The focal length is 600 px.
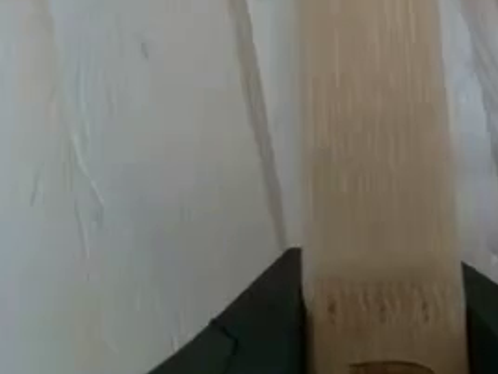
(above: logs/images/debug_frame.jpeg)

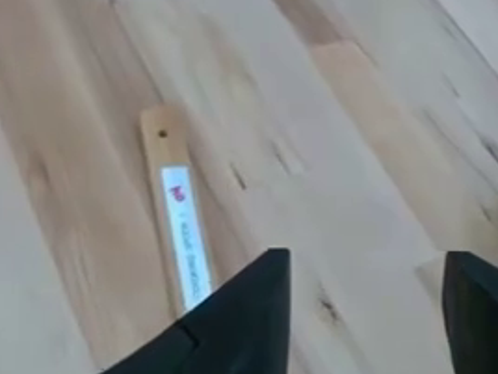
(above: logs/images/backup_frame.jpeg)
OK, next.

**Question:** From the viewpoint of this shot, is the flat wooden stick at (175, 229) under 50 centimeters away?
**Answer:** yes

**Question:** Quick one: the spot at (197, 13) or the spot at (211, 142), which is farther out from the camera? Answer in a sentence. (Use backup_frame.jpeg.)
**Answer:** The spot at (197, 13), it's more distant.

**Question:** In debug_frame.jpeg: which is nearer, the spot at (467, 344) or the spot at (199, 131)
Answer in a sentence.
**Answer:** Pretty sure it's the spot at (467, 344).

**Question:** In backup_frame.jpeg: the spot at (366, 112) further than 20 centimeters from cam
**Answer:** yes

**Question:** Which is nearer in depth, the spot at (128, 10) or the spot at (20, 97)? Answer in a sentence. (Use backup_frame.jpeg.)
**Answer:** The spot at (20, 97) is closest.

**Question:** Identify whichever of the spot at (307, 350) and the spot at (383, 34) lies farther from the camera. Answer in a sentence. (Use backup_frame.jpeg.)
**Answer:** The spot at (383, 34) is the farther one.

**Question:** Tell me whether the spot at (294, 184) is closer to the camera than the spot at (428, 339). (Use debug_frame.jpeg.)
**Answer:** no

